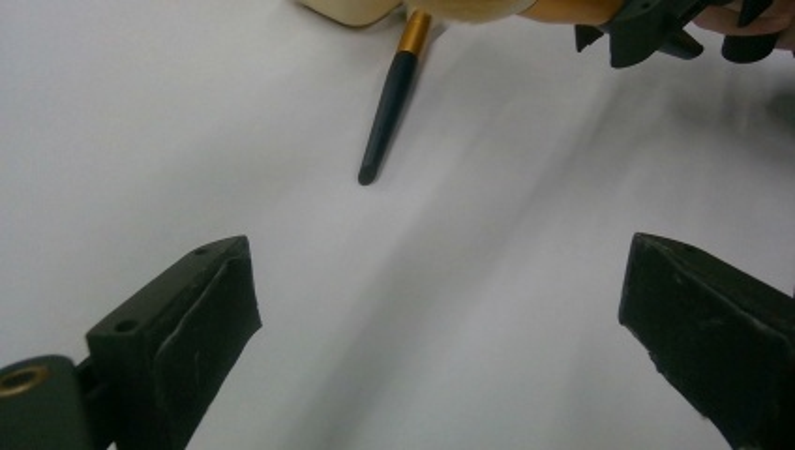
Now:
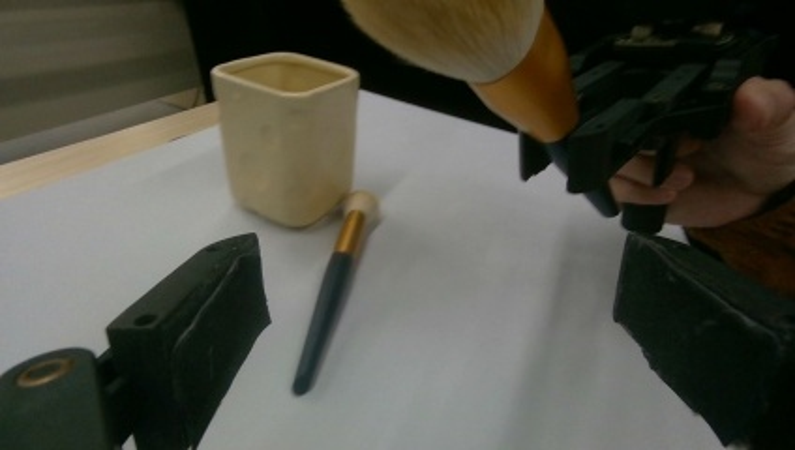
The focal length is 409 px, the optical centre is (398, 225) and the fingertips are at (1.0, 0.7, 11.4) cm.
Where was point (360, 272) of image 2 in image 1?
[425, 78]
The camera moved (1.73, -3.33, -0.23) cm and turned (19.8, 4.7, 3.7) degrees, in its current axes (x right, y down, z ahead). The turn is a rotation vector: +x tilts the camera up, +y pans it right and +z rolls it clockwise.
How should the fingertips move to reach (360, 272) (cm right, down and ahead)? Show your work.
Match in image 1: (425, 78)
Lens distortion: small
With the camera's turn undone = (425, 78) rotated by (-19.8, -4.7, -3.7) degrees = (386, 225)
Disparity in y = 225 - 272 = -47 px
Pixels from centre = 225 - 225 = 0 px
Depth = (focal length * move down - pixels from centre * move ahead) / disparity = (409 * (-3.33) - 0 * (-0.23)) / (-47) = (-1361.97 - 0) / (-47) = -1361.97 / (-47) = 29.0 cm
Right of the camera = (x - centre x) * depth / focal length = (360 - 398) * 29.0 / 409 = -2.7 cm
Down from the camera = (y - centre y) * depth / focal length = (272 - 225) * 29.0 / 409 = 3.3 cm
From the fingertips = (right, down, depth) - fingertips = (-2.7, 3.3, 29.0) - (1.0, 0.7, 11.4) = (-3.7, 2.6, 17.6) cm
If I closed now, would that point be between the fingertips? no
